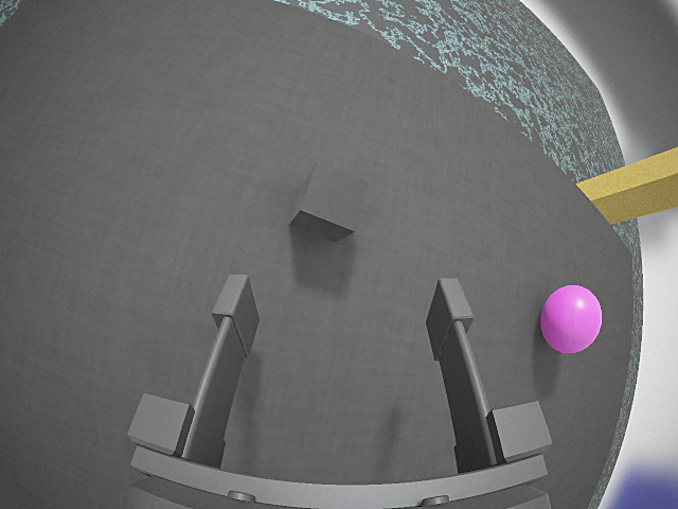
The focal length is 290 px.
Depth-wise, of the ball @ (571, 319) and the surface at (573, 142), the nearer is the ball @ (571, 319).
The surface at (142, 356) is at a depth of 9.7 cm.
The surface at (131, 88) has a depth from the camera of 10.8 cm.
Weighing the surface at (572, 357) against the surface at (295, 153) for camera distance, the nearer is the surface at (295, 153).
The surface at (208, 194) appears at a camera distance of 11.8 cm.
In this image, the depth of the surface at (300, 257) is roughly 12.9 cm.
